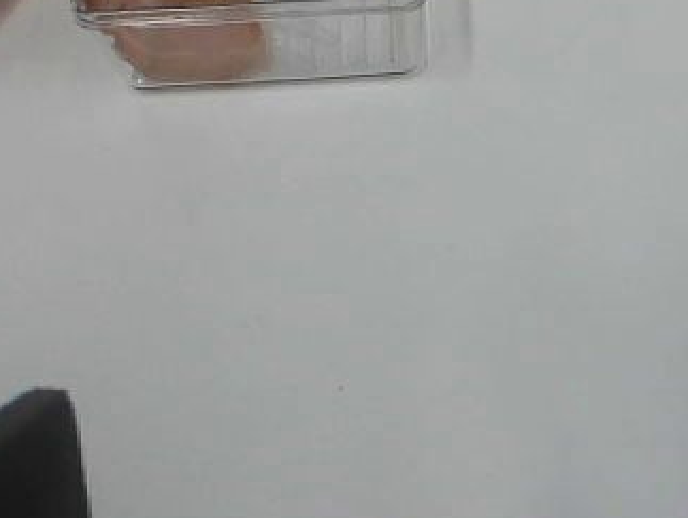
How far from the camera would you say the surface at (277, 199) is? I'd say 40.8 cm.
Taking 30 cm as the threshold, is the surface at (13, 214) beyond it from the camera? yes
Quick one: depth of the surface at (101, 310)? Roughly 39.3 cm from the viewpoint.
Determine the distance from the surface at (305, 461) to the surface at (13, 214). Just about 15.4 cm.
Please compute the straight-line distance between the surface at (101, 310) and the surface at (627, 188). That's roughly 19.7 cm.
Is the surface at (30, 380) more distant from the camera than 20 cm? yes
